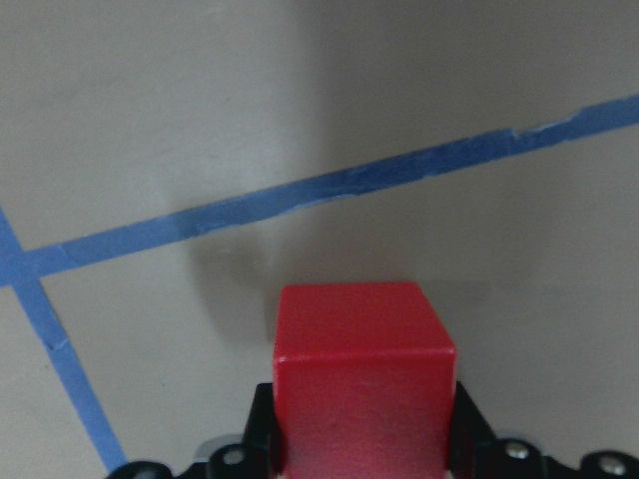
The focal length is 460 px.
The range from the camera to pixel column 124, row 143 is 151 mm.
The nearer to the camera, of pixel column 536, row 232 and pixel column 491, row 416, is pixel column 491, row 416.
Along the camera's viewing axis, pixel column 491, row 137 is 157 mm out.
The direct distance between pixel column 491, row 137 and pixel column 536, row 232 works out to 40 mm.
